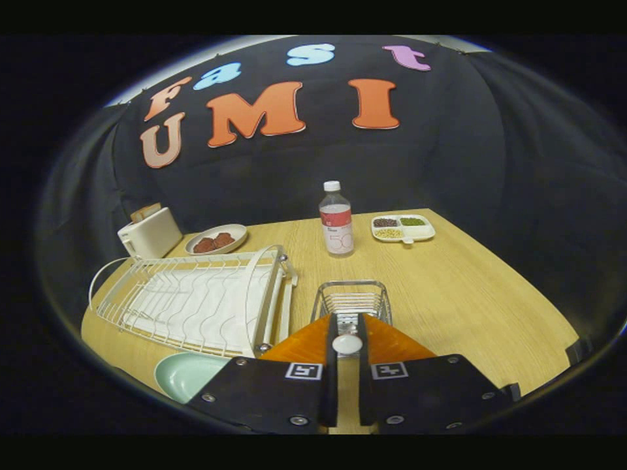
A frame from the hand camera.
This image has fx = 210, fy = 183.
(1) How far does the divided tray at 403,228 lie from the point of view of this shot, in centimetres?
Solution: 50.2
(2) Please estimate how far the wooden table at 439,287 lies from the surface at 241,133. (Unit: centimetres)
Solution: 76.5
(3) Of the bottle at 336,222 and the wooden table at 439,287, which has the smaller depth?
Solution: wooden table
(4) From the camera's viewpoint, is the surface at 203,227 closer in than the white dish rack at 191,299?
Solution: Nope.
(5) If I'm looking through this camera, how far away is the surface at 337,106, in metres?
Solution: 0.579
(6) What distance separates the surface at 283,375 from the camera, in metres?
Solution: 0.066
